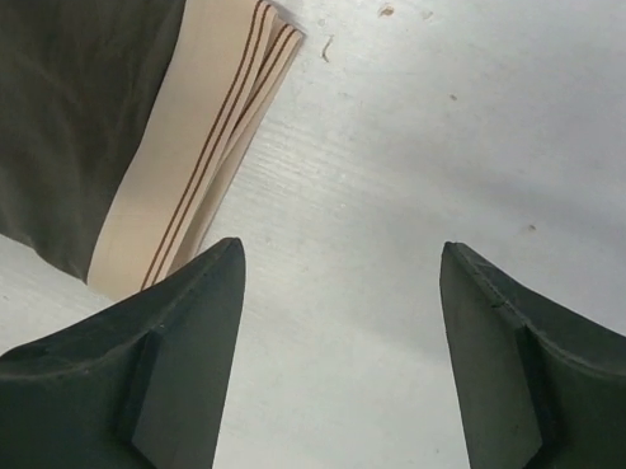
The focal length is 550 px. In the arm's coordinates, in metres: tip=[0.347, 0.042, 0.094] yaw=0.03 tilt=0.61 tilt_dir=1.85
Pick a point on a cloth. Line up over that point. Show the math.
Cloth: at (51, 89)
Going straight down, the gripper lands at: (379, 168)
Gap right in the image: about -0.143 m
Gap up in the image: about 0.031 m
Image right, in the arm's axes = (cos(yaw), sin(yaw)) = (cos(0.03), sin(0.03)) = (1.000, 0.030)
Image up, in the arm's axes = (-sin(yaw), cos(yaw)) = (-0.030, 1.000)
Move = gap right * image right + gap up * image up = -0.143 * (1.000, 0.030) + 0.031 * (-0.030, 1.000) = (-0.144, 0.027) m
New position = tip + move = (0.347, 0.042) + (-0.144, 0.027) = (0.203, 0.069) m
Length of the move = sqrt((-0.144)^2 + 0.027^2) = 0.147 m
Lined up to begin with (within 0.02 m)? 0.147 >= 0.02, so no
